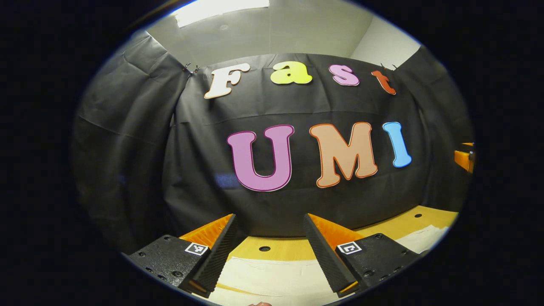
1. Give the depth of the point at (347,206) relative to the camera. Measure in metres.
The camera sees the point at (347,206) at a depth of 0.519 metres.
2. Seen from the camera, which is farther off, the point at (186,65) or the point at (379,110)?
Of the pair the point at (186,65) and the point at (379,110), the one farther out is the point at (186,65).
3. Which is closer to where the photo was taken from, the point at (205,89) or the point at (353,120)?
The nearer to the camera, of the point at (205,89) and the point at (353,120), is the point at (353,120).
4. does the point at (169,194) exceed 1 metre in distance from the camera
No
